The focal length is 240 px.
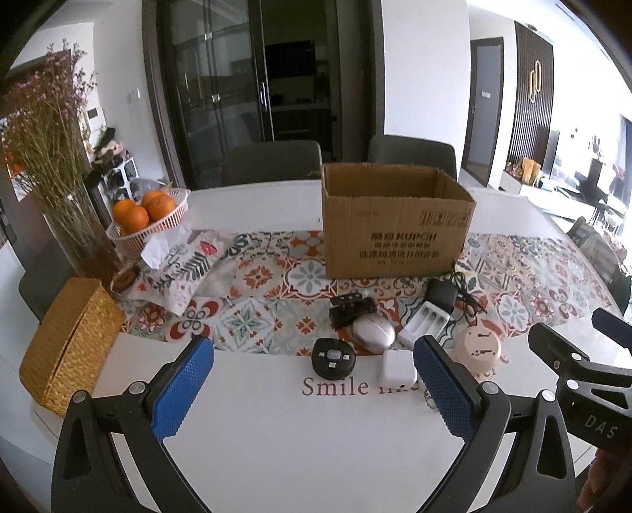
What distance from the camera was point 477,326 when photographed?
274mm

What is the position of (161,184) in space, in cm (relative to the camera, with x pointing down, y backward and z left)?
(-62.5, -147.9, 113.4)

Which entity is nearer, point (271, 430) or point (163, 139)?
point (271, 430)

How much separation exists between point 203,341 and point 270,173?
766mm

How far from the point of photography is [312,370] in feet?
0.953

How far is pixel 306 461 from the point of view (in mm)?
204

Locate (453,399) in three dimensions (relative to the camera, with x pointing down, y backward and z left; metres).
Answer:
(0.047, -0.067, -0.050)

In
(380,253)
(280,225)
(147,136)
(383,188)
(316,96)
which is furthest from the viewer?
(316,96)

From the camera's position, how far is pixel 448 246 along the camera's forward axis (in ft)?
1.117

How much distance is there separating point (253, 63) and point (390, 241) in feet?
5.096

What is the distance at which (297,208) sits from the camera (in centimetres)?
60.2

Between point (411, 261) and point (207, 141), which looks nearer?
point (411, 261)

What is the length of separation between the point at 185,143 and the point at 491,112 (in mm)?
3813

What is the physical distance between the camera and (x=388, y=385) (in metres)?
0.254

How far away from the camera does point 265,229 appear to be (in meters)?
0.537

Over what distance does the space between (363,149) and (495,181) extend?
196.0 cm

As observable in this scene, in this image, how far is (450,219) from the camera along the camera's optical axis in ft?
1.007
